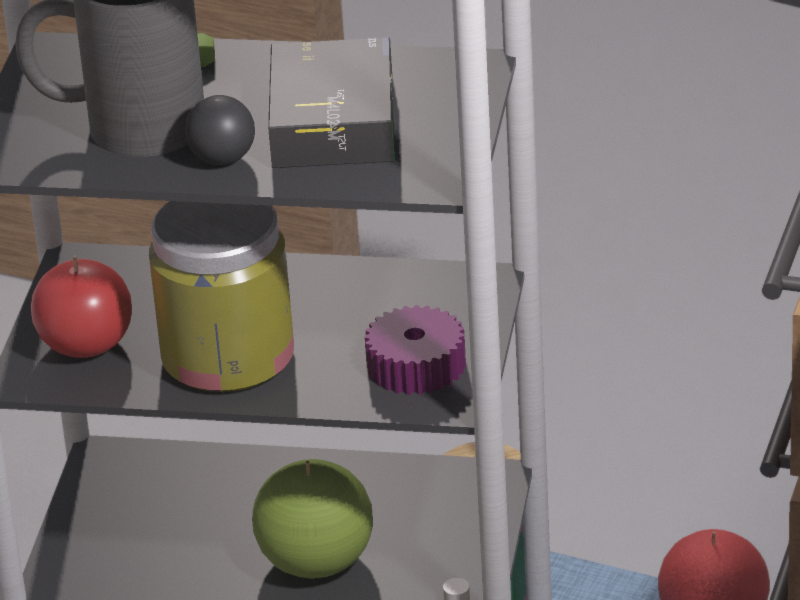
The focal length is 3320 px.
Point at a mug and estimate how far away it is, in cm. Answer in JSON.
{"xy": [126, 69], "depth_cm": 186.5}
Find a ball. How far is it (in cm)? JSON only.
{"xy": [219, 130], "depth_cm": 186.0}
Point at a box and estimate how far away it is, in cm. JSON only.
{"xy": [331, 103], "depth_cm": 188.2}
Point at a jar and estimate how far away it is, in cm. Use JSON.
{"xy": [221, 294], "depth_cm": 192.2}
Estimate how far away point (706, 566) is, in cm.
220.3
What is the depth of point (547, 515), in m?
2.174
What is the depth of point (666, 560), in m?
2.227
